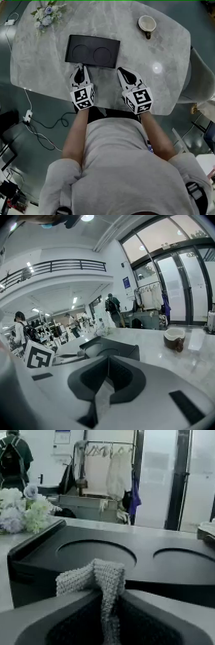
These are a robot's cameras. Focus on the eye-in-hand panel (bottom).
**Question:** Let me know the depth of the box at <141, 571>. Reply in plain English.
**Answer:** Seen from the camera, the box at <141, 571> lies at a depth of 0.14 m.

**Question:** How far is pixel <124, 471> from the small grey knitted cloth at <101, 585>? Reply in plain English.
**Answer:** The distance of pixel <124, 471> from the small grey knitted cloth at <101, 585> is about 2.27 m.

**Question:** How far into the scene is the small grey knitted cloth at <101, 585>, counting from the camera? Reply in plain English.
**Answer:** From the look of it, the small grey knitted cloth at <101, 585> is 0.09 m from the camera.

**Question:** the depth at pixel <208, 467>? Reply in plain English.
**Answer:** The depth of pixel <208, 467> is 2.18 m.

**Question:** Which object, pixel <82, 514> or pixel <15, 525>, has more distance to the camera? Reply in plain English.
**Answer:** For pixel <82, 514> versus pixel <15, 525>, the deeper object is pixel <82, 514>.

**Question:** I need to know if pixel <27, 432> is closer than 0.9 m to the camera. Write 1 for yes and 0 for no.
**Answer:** 0

